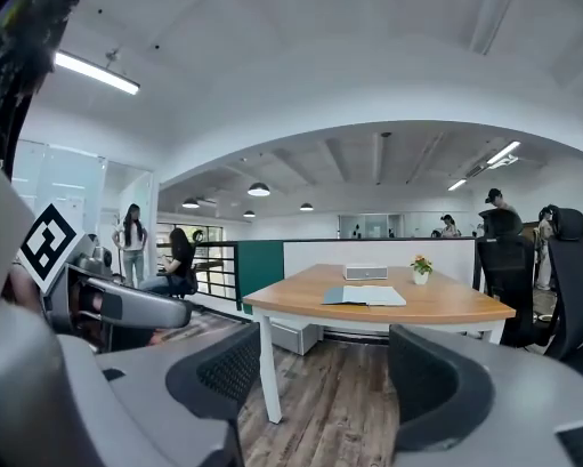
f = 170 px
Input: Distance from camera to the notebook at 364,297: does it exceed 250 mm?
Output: Yep
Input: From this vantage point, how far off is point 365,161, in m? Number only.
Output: 4.794
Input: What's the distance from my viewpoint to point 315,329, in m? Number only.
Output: 1.495
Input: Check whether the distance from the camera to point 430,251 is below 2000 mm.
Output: Yep
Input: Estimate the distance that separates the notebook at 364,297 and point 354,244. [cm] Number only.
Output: 93.2
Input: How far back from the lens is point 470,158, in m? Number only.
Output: 3.061
